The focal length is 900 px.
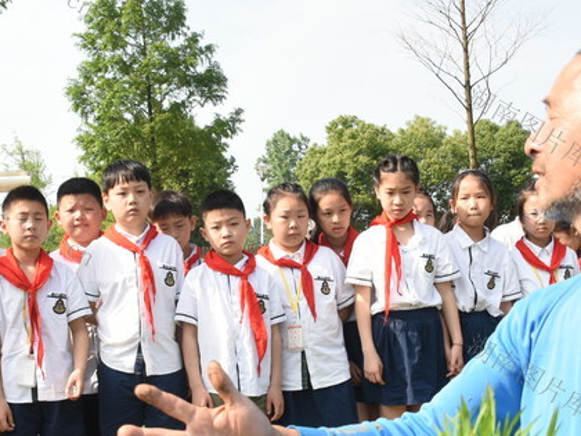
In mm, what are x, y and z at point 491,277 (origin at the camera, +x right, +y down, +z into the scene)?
(1360, 405, 6047)

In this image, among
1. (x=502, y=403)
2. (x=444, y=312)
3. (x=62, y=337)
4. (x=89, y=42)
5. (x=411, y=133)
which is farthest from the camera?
(x=411, y=133)

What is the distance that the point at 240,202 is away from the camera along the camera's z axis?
522 cm

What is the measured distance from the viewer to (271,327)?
198 inches

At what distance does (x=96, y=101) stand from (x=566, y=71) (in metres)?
23.3

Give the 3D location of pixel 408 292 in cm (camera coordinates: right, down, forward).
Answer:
(72, 46, 544)

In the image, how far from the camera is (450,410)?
166 cm

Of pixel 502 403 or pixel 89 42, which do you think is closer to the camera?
pixel 502 403

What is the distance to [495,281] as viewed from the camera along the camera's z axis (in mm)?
6053

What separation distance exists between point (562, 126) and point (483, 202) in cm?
463

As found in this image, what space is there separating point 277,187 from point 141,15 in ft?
63.7

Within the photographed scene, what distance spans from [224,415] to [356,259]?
4163 mm

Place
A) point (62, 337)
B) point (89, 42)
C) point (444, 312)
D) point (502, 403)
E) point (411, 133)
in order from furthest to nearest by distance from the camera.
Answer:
point (411, 133) → point (89, 42) → point (444, 312) → point (62, 337) → point (502, 403)

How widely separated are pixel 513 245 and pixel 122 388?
2.95 m

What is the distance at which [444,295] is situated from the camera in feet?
18.5

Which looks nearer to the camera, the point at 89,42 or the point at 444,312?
the point at 444,312

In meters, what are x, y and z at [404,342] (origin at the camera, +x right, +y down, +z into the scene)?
(0.69, 0.76, 5.43)

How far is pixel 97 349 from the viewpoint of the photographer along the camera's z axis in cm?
501

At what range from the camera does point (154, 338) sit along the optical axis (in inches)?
190

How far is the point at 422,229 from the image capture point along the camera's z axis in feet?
18.4

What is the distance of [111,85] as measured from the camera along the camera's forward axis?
23.7 meters

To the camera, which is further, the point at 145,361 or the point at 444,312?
the point at 444,312

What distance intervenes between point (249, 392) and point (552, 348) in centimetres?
344
